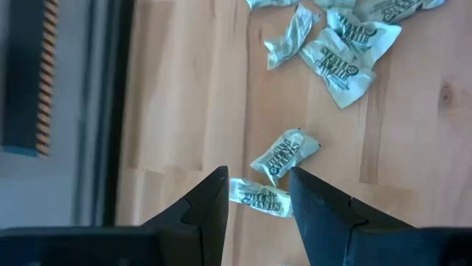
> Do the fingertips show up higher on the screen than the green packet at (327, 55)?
no
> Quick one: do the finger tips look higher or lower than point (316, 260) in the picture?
higher
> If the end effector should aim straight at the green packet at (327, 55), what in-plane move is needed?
57 millimetres right / 51 millimetres up
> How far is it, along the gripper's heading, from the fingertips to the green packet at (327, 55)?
93 millimetres
